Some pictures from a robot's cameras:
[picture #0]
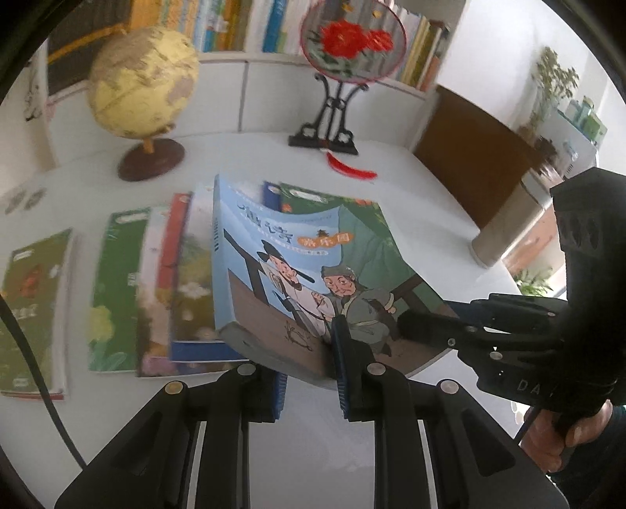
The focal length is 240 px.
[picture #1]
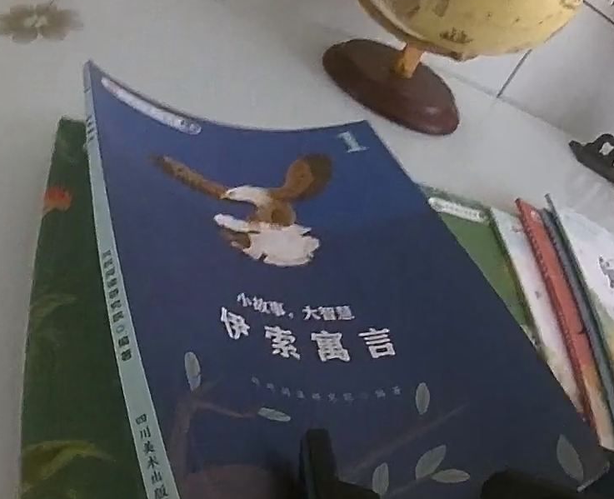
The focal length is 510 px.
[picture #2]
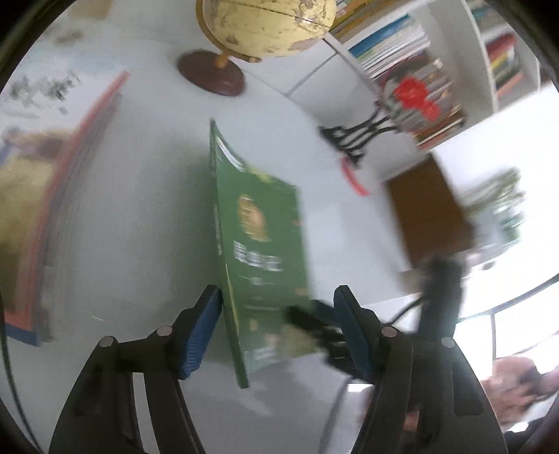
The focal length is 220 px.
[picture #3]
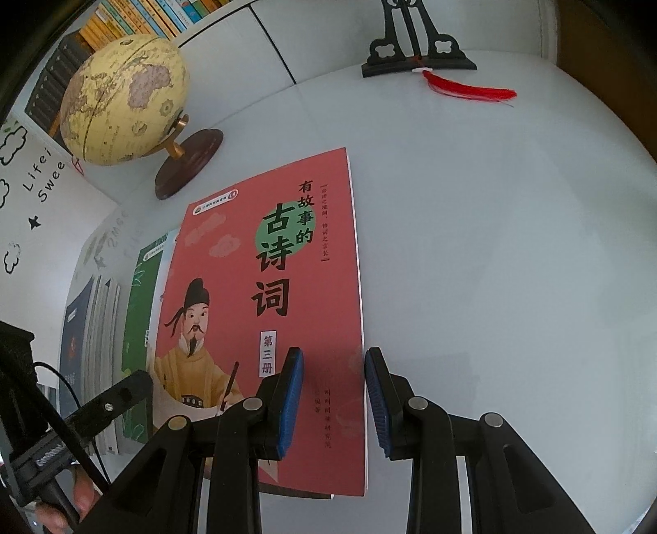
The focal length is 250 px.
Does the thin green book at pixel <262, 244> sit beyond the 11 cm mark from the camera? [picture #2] yes
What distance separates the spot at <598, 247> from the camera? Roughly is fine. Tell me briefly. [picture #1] 39 cm.
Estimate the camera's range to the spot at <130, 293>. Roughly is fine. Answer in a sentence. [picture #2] It's about 13 cm away.
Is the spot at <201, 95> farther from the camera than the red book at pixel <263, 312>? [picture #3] yes
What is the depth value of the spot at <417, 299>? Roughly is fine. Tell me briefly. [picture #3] About 13 cm.
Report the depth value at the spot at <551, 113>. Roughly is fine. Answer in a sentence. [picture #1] It's about 62 cm away.
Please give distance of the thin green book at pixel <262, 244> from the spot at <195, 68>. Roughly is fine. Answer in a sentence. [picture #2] It's about 29 cm.
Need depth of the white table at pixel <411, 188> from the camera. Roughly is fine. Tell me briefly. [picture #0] Close to 47 cm.
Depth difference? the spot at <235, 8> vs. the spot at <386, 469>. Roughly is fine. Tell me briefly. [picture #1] Around 34 cm, I think.
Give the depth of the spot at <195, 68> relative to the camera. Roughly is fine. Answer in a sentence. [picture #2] I'd say 24 cm.
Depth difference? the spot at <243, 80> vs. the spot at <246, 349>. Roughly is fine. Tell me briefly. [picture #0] 30 cm behind.
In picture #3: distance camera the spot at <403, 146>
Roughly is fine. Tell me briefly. Estimated at 17 cm.
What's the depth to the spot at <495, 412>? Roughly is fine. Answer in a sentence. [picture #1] The camera is 15 cm from the spot at <495, 412>.
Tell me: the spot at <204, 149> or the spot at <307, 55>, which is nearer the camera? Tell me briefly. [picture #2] Should be the spot at <204, 149>.
